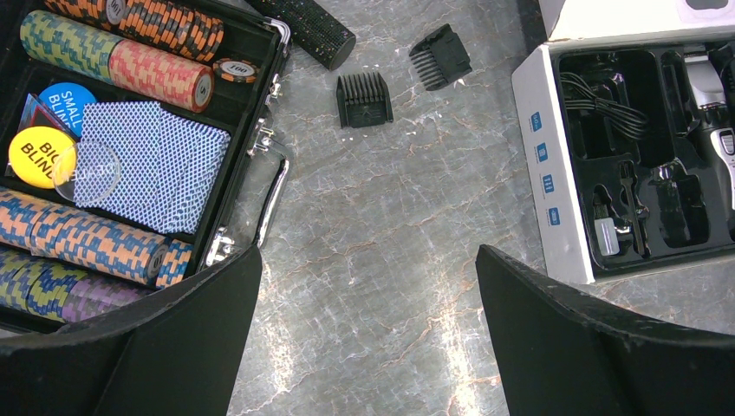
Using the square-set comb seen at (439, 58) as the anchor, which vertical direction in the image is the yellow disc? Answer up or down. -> down
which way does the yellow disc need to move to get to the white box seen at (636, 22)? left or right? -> right
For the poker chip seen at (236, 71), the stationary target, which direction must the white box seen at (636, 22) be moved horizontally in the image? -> left
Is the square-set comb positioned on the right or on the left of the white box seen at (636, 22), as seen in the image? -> left
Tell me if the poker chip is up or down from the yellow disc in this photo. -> up
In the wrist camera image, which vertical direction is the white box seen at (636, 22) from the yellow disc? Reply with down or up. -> up
